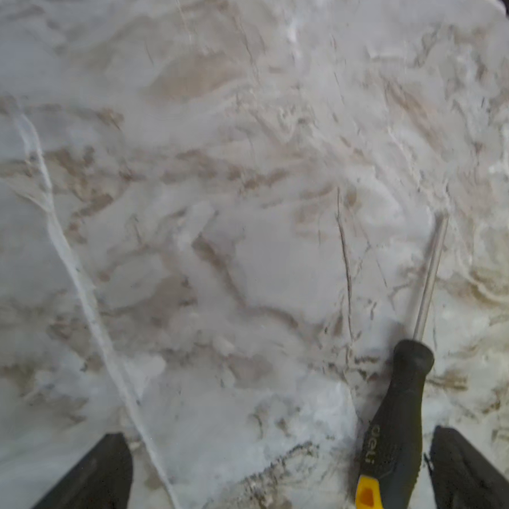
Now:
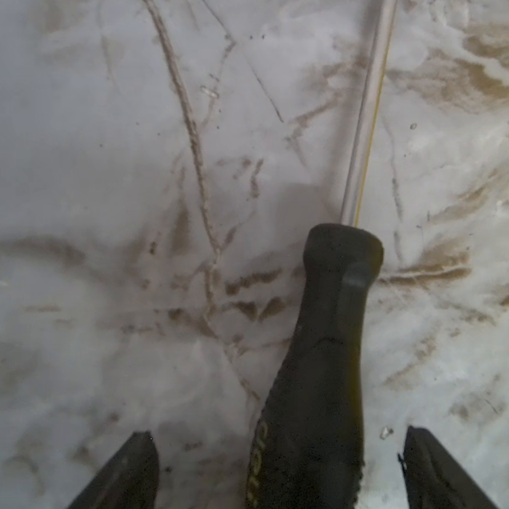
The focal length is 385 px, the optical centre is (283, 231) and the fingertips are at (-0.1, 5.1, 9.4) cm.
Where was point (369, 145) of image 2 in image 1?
[427, 308]
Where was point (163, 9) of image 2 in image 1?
[343, 225]
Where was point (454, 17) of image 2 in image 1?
[465, 260]
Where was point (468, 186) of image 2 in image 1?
[468, 343]
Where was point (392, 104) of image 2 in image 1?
[435, 293]
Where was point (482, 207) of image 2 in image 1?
[475, 356]
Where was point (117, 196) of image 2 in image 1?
[315, 301]
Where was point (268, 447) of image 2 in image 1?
[381, 435]
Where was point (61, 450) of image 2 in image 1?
[273, 418]
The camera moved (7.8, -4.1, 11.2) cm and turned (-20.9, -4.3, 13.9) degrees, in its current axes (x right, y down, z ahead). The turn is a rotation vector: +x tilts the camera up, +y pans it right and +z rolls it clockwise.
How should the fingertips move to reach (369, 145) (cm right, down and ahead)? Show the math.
In image 1: (427, 308)
Lens distortion: small
With the camera's turn undone = (427, 308) rotated by (20.9, 4.3, -13.9) degrees = (460, 125)
Parallax in x = 460 - 369 = 91 px
Pixels from centre = 460 - 283 = 177 px
Depth = (focal length * move right - pixels from centre * move ahead) / parallax = (385 * 7.8 - 177 * 11.2) / 91 = (3003 - 1982.4) / 91 = 1020.6 / 91 = 11.2 cm
Right of the camera = (x - centre x) * depth / focal length = (369 - 283) * 11.2 / 385 = 2.5 cm
Down from the camera = (y - centre y) * depth / focal length = (145 - 231) * 11.2 / 385 = -2.5 cm
Offset = (right, down, depth) - fingertips = (2.5, -2.5, 11.2) - (-0.1, 5.1, 9.4) = (2.6, -7.6, 1.8) cm
Would closing now pinch that exact spot? no
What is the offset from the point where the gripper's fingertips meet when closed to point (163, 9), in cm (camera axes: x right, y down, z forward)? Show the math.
In image 1: (343, 225)
Lens distortion: small
With the camera's turn undone = (343, 225) rotated by (20.9, 4.3, -13.9) degrees = (358, 57)
Parallax in x = 358 - 163 = 195 px
Pixels from centre = 358 - 283 = 75 px
Depth = (focal length * move right - pixels from centre * move ahead) / parallax = (385 * 7.8 - 75 * 11.2) / 195 = (3003 - 840) / 195 = 2163 / 195 = 11.1 cm
Right of the camera ~ -3.5 cm
Down from the camera ~ -6.0 cm
Offset = (right, down, depth) - fingertips = (-3.5, -6.0, 11.1) - (-0.1, 5.1, 9.4) = (-3.4, -11.1, 1.7) cm
Would closing now pinch that exact spot? no
